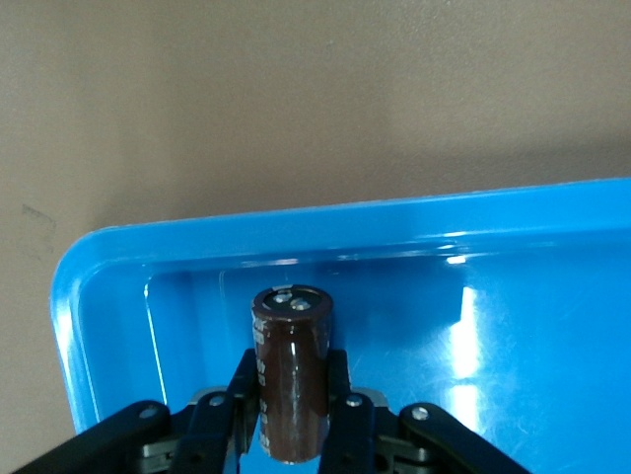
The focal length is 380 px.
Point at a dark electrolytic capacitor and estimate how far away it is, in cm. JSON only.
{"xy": [290, 315], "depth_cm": 13.0}
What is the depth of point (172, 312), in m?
0.175
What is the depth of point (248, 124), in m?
0.156
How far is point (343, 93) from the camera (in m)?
0.147
